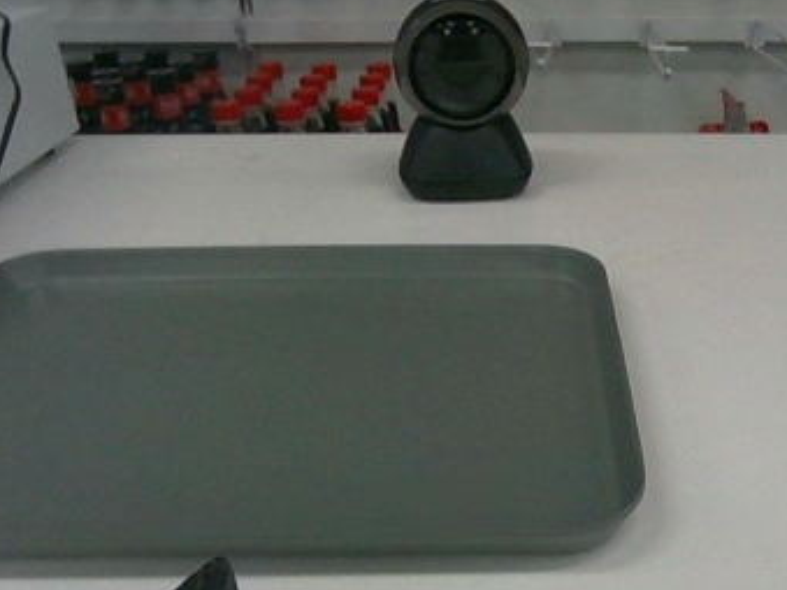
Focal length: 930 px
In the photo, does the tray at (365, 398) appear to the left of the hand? Yes.
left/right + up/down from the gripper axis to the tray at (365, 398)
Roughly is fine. Left 3 inches, then down 6 inches.
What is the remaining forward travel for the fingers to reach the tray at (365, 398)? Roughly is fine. Roughly 11 inches.
